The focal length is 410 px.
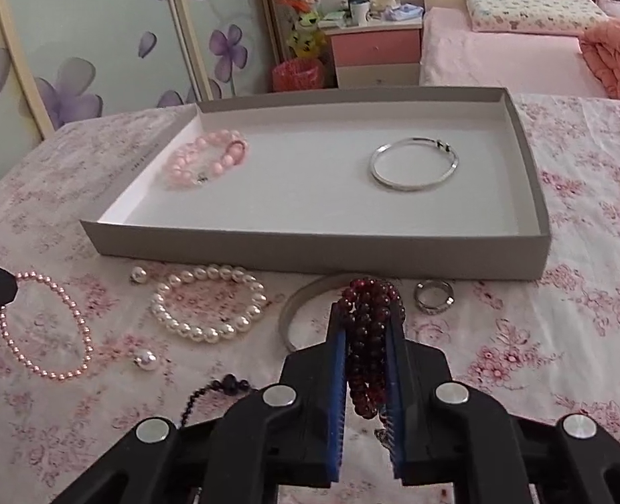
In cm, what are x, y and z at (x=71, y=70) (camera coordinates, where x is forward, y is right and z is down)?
(99.0, -72.8, -50.5)

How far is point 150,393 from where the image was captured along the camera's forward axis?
0.691ft

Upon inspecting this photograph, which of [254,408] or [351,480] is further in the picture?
[351,480]

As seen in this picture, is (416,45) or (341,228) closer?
(341,228)

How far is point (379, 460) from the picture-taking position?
163 millimetres

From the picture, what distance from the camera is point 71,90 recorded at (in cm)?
100.5

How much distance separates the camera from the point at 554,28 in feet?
4.30

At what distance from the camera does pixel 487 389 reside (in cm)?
17.4

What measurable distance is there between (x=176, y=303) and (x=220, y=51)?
1.75 m

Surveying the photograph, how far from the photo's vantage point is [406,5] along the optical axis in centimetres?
186.7

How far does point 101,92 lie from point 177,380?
4.021ft

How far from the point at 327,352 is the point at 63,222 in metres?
0.38

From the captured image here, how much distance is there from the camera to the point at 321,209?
29.6 centimetres

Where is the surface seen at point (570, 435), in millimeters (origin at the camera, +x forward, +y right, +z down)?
(55, 43, 33)

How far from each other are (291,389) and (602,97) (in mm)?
1310

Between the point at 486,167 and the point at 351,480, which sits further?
the point at 486,167

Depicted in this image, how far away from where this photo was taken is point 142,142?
468mm

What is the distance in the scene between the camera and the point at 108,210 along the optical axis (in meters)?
0.32

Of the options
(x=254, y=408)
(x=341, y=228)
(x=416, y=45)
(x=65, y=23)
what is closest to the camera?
(x=254, y=408)

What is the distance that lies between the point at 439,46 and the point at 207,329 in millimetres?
1528

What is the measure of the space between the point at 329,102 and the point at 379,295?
31.3cm

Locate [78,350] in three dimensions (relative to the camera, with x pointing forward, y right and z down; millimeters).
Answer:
(242, -157, 69)

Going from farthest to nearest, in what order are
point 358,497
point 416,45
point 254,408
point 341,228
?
point 416,45
point 341,228
point 358,497
point 254,408
